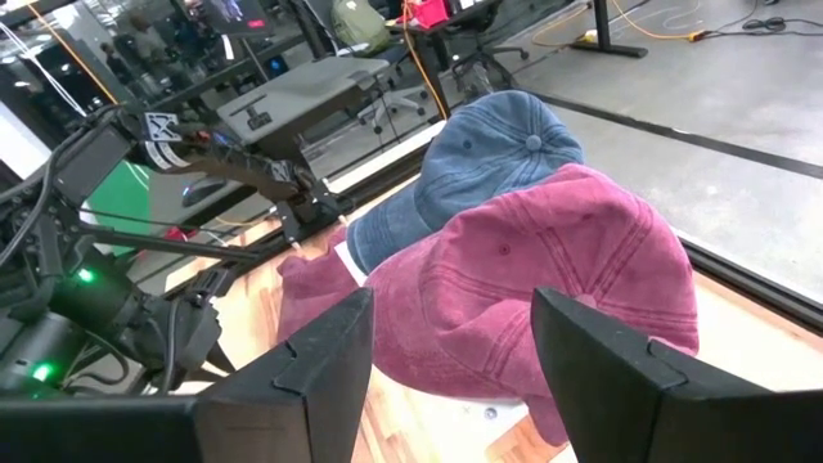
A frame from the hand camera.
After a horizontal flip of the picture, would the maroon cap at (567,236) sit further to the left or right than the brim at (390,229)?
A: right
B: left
B
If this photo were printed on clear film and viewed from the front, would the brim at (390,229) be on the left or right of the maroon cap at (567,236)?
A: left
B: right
A
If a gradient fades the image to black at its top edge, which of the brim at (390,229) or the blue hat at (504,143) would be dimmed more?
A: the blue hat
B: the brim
A
